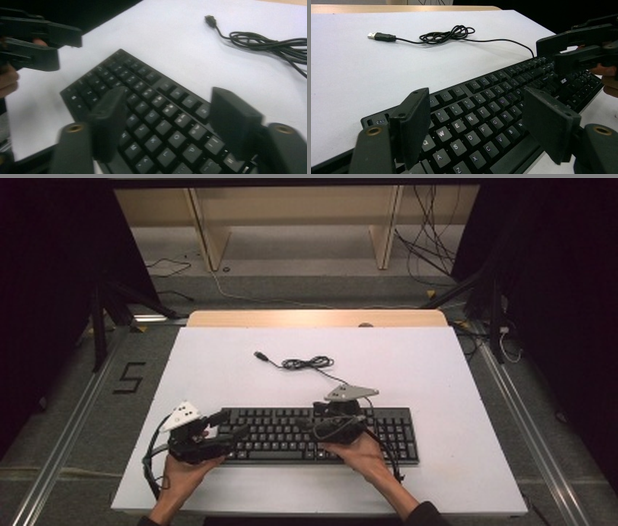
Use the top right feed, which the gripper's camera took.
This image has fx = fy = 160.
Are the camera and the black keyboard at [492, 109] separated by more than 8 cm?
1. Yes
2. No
1
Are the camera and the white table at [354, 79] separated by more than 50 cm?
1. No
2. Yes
1
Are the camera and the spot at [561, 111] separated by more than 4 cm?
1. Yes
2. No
1
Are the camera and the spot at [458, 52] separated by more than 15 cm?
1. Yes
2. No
1
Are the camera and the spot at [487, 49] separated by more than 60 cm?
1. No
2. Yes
1
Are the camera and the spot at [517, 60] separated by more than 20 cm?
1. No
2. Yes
2
